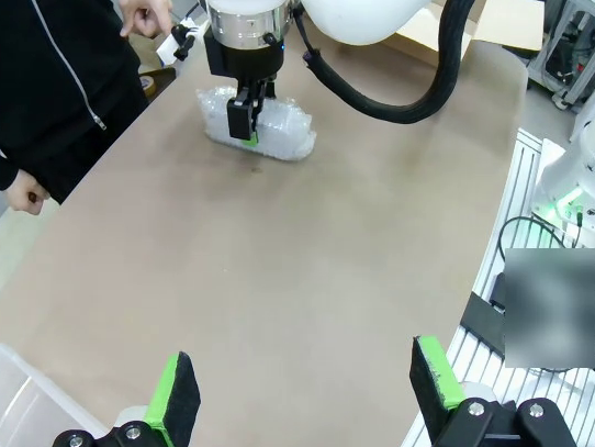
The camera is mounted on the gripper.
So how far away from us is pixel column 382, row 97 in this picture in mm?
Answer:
668 mm
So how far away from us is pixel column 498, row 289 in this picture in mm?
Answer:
659 mm
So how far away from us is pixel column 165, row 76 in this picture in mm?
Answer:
1937 mm
